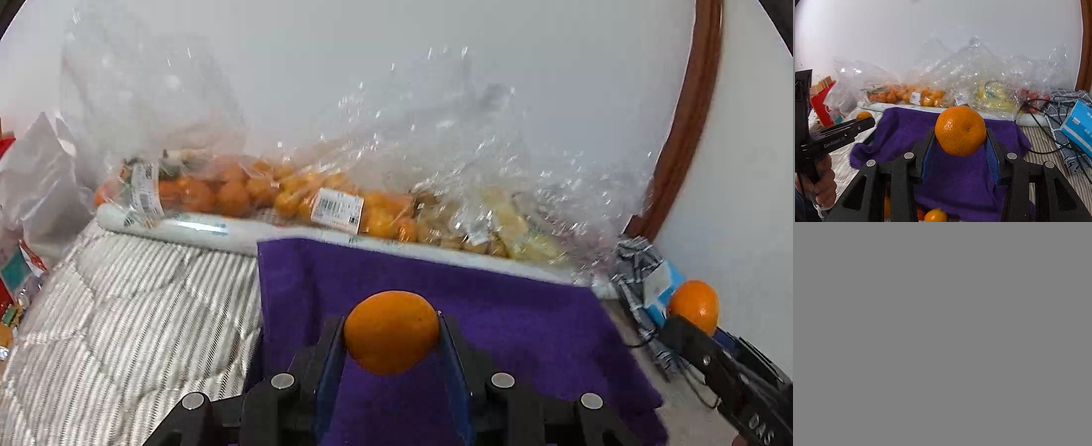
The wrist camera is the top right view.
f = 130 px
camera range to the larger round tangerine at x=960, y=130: 9.6 centimeters.
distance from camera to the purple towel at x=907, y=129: 31.9 centimeters.
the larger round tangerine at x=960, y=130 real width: 4.1 centimeters.
